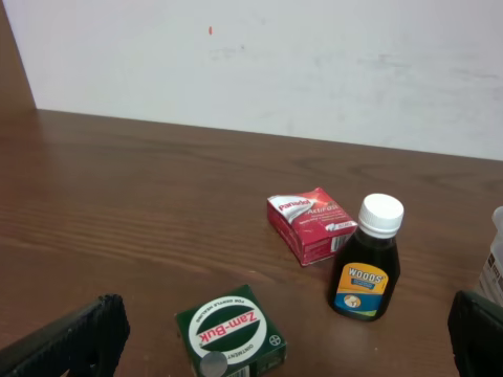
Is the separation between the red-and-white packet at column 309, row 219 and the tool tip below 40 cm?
Yes
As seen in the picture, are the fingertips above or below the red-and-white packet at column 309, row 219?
Below
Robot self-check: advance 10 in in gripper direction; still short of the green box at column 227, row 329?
No
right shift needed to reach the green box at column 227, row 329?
No
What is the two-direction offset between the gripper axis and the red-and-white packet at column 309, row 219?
Right 3.0 cm / down 11.0 cm
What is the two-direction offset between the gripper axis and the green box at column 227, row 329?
Left 3.7 cm / down 12.7 cm
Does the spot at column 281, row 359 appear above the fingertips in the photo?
No
